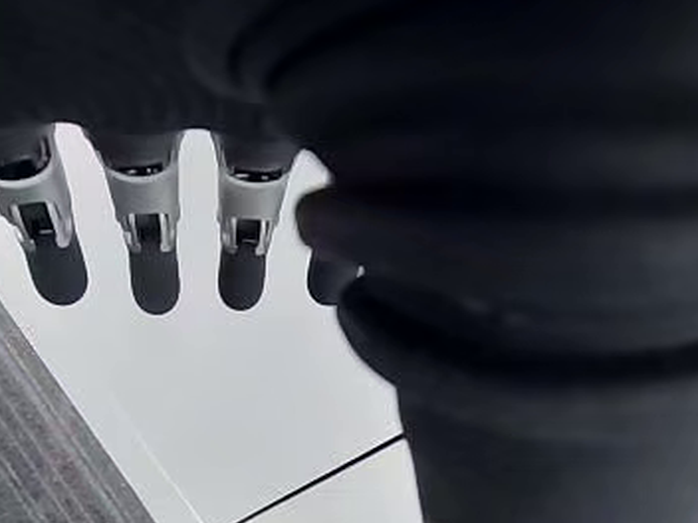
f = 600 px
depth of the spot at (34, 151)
0.118 m.
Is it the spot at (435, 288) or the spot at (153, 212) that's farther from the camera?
The more distant is the spot at (153, 212).
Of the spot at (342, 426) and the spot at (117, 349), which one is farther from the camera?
The spot at (117, 349) is deeper.
